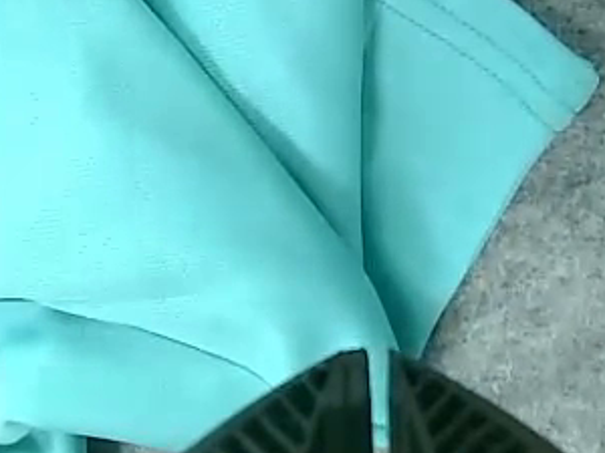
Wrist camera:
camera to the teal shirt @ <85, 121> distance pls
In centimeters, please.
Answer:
Around 18.4 cm
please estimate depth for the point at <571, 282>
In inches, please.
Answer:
Around 9.0 in
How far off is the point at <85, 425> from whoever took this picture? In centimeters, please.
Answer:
Around 20.6 cm
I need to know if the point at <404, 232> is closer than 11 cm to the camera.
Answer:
No
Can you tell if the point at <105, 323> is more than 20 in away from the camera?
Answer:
No
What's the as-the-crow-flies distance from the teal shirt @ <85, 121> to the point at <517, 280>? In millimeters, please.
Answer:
Around 112 mm
